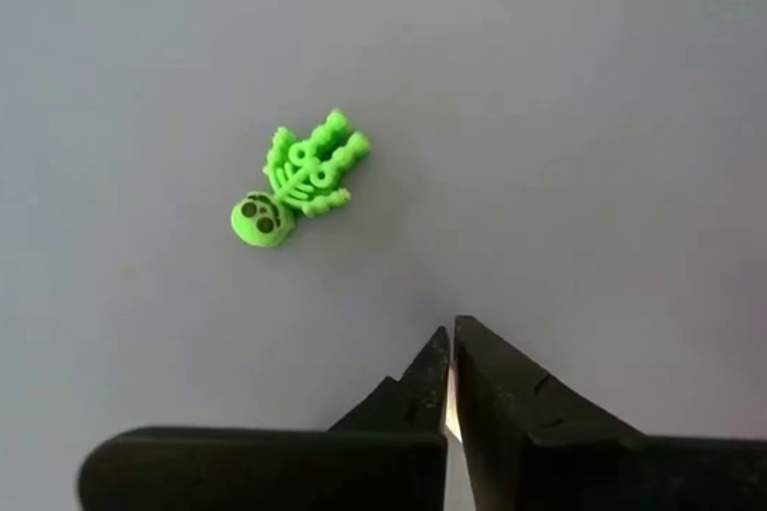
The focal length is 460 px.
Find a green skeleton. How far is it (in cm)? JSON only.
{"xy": [307, 165], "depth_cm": 9.7}
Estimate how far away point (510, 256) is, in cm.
11.1
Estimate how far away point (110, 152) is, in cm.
10.7
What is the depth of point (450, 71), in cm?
10.7
